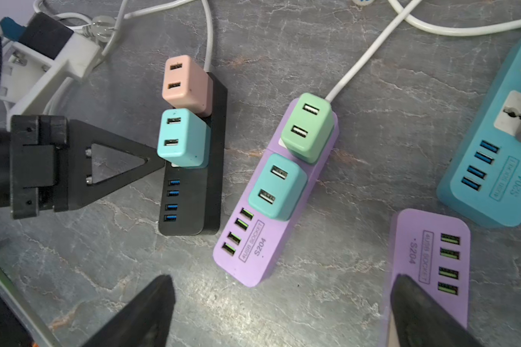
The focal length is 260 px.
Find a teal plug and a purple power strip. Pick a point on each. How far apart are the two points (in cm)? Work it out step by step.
Teal plug: at (180, 138), depth ≈ 21.3 cm
Purple power strip: at (260, 252), depth ≈ 21.6 cm
Difference in the image plane ≈ 11.1 cm
Depth difference = 21.6 - 21.3 = 0.3 cm
Straight-line distance = √(difference in the image plane² + depth difference²) = √(11.1² + 0.3²) = 11.1 cm
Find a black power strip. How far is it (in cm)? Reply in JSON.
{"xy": [194, 207], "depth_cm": 24.1}
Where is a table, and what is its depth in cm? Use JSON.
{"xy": [308, 319], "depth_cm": 22.1}
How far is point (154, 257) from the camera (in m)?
0.270
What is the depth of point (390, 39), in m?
0.275
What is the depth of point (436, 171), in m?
0.229
